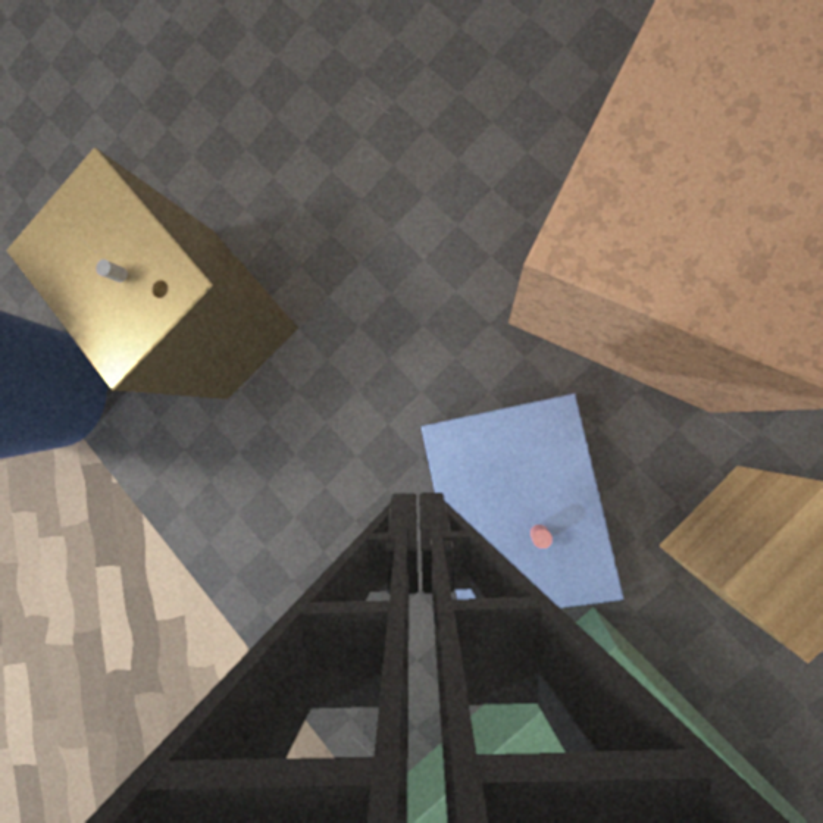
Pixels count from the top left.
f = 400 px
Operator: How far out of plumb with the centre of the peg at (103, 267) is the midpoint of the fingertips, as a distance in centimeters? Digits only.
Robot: 12.2
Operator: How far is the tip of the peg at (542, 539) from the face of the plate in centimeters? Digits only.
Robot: 0.7
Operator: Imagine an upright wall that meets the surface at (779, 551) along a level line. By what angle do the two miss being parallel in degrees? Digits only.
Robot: 90
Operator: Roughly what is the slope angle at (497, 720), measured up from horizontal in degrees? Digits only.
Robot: 90
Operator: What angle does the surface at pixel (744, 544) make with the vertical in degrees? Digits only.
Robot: 0
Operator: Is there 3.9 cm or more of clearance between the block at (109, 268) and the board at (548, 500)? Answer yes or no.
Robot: Yes.
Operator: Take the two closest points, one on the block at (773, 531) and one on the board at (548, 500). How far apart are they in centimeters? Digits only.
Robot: 1.9
